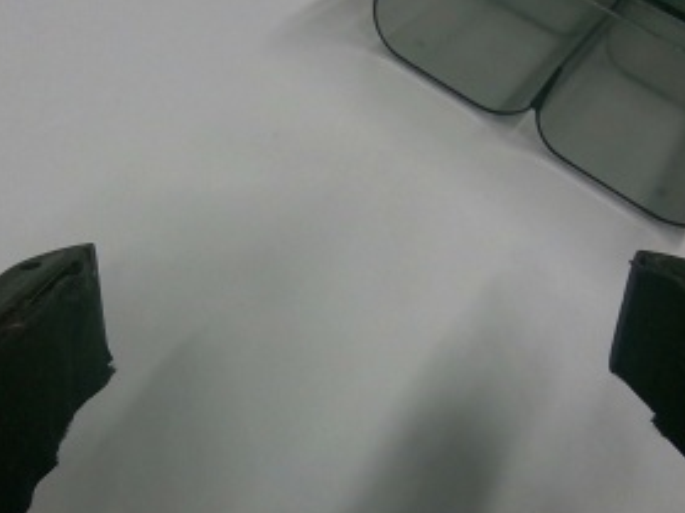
Find the distance between the point at x=669, y=295 and the camera. -> about 8.2 centimeters
What's the distance from my viewpoint to the point at x=131, y=209? -> about 12.9 centimeters
Using depth, how far is the point at x=128, y=195 from the point at x=440, y=398? -> about 9.0 centimeters
From this vantage point, how far off is the point at x=128, y=195? -> about 13.1 centimeters
What distance is there between the point at x=669, y=295 and the point at x=131, y=209? -> about 11.3 centimeters
